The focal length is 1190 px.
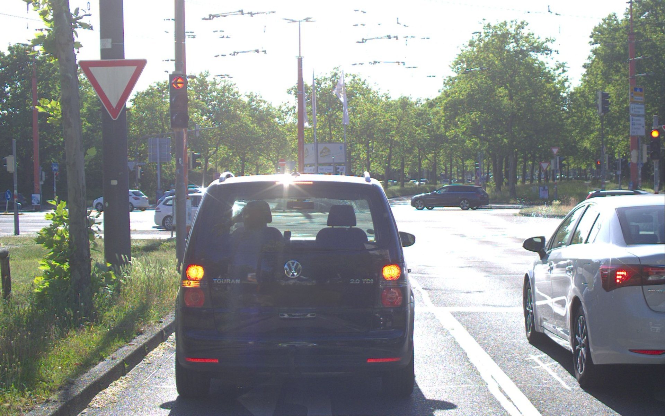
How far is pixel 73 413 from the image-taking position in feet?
25.0

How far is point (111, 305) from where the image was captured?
39.6 ft

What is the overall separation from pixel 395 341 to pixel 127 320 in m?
4.83

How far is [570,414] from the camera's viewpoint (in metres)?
8.05

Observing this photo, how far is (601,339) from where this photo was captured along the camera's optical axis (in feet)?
28.3

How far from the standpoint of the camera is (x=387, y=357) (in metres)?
7.98

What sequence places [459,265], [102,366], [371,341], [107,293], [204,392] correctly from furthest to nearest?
[459,265] > [107,293] > [102,366] > [204,392] > [371,341]

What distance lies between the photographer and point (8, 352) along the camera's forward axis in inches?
357

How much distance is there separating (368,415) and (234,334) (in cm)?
105

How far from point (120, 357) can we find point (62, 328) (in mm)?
1061

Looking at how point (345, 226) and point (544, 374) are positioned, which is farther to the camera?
point (544, 374)

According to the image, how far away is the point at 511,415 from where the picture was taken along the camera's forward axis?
806 centimetres

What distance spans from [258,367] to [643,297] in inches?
106

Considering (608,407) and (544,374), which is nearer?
(608,407)

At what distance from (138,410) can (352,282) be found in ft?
5.72

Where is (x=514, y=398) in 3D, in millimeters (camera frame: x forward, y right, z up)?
(8700, 1352, -1419)

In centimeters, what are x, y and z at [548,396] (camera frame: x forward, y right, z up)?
(881, 162, -142)

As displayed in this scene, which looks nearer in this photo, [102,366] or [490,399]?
[490,399]

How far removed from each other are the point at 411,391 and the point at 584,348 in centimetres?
182

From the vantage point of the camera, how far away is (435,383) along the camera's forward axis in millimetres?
9368

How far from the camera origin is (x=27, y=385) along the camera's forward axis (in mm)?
8131

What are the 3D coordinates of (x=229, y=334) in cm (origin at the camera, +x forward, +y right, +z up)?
(805, -68, -88)

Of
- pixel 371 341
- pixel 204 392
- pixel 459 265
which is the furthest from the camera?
pixel 459 265
